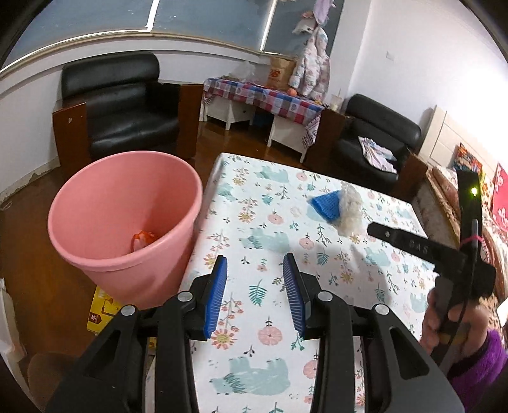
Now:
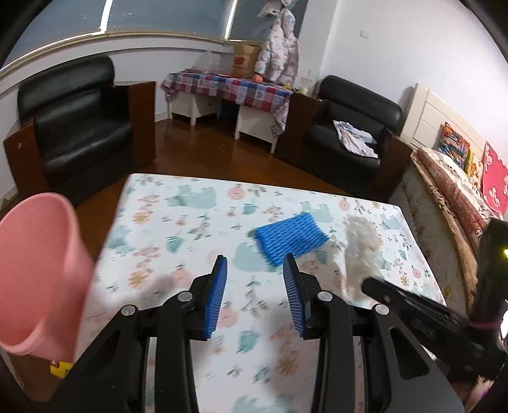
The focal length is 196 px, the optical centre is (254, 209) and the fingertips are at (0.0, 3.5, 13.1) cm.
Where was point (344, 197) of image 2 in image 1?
[371, 190]
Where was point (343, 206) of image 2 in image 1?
[370, 196]
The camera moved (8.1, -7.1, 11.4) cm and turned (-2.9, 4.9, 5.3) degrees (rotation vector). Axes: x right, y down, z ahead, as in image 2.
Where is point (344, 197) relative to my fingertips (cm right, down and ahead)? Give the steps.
Match in image 1: (371, 190)
Lens distortion: too large to triangulate
Estimated depth ≈ 32.3 cm
Right of the camera ≈ 16.1 cm
Down from the camera ≈ -2.2 cm
Offset = (right, down, depth) - fingertips = (16.1, -2.2, 32.3) - (0.0, 3.5, 13.1) = (16.1, -5.7, 19.2) cm
If I closed now, would that point be between the fingertips? no
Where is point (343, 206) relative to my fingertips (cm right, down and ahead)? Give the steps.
Match in image 1: (370, 196)
Lens distortion: too large to triangulate
Estimated depth ≈ 31.0 cm
Right of the camera ≈ 15.2 cm
Down from the camera ≈ -0.4 cm
Offset = (right, down, depth) - fingertips = (15.2, -0.4, 31.0) - (0.0, 3.5, 13.1) = (15.2, -3.9, 17.9) cm
If I closed now, would that point be between the fingertips? no
